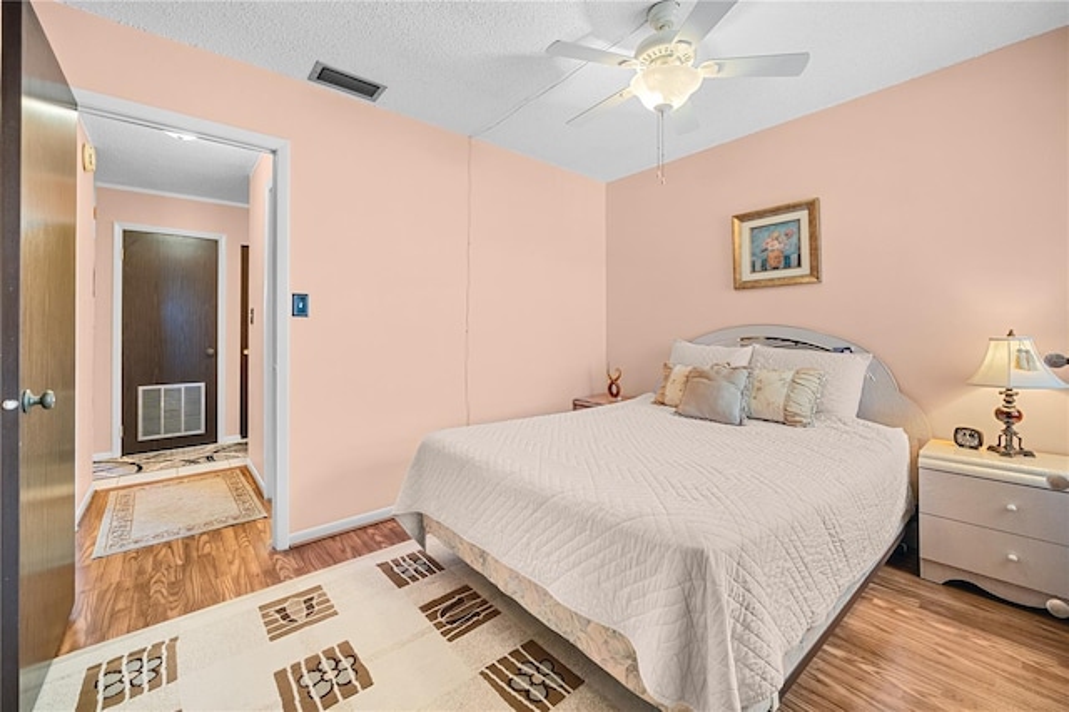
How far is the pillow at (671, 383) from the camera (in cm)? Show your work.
Edge pixels: (679, 364), (667, 406)
Physical size ≈ 28.5 cm
Size in the image = √((679 - 667)² + (406 - 364)²) = 44 px
Focal length ≈ 460 px
Depth = focal length · physical size / size in the image = 460 · 28.5 / 44 = 298.0 cm
